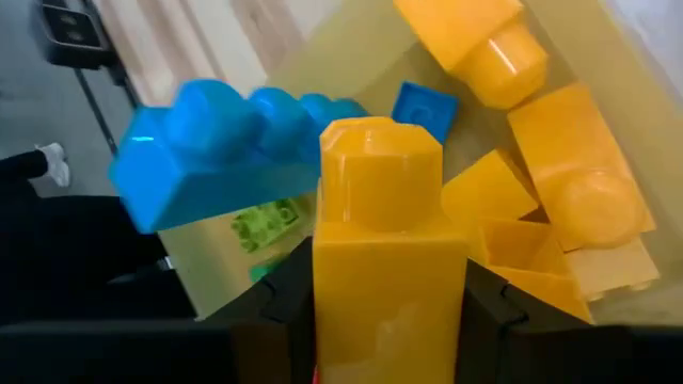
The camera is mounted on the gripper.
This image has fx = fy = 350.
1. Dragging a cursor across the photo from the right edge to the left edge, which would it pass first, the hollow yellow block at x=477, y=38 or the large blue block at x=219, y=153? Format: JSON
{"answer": "the hollow yellow block"}
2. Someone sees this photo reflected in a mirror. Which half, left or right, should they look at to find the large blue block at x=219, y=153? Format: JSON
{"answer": "right"}
